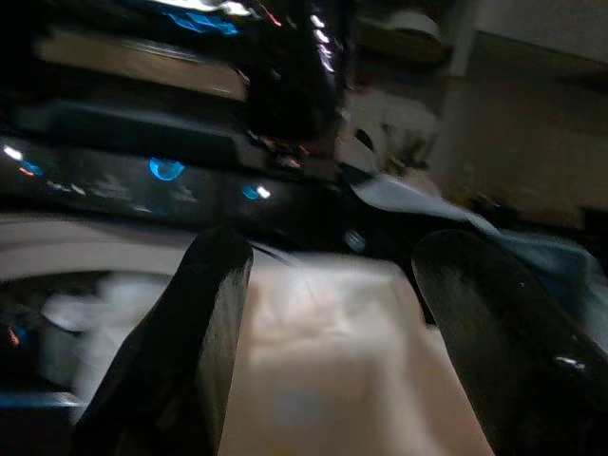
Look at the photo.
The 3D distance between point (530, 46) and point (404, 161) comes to 391 mm.
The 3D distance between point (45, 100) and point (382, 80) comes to 795 mm.
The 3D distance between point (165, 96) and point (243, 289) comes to 387 mm.
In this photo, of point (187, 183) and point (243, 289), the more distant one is point (187, 183).
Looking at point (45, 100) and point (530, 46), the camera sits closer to point (45, 100).
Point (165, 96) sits 417 mm from the camera.
